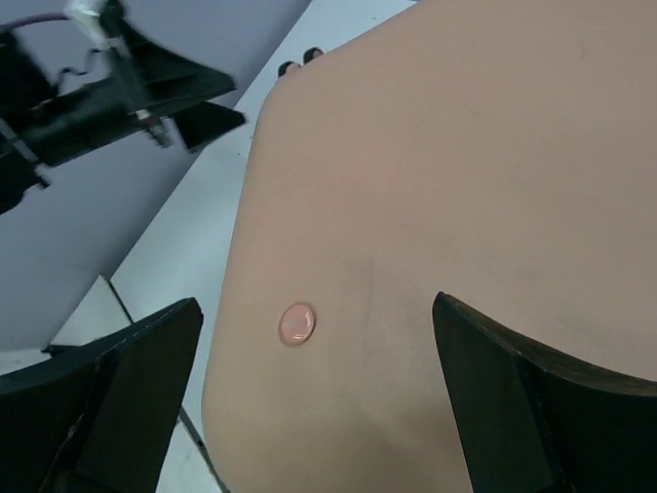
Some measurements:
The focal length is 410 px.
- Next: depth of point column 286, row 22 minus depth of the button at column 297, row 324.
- 50.2 centimeters
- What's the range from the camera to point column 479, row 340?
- 10.2 centimeters
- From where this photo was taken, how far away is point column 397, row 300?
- 22.3 centimeters
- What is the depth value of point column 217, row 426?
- 25.8 centimeters
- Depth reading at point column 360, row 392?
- 21.3 centimeters
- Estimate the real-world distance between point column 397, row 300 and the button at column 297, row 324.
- 6.7 centimeters
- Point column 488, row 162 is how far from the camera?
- 23.1 centimeters
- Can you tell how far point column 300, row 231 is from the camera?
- 28.2 centimeters
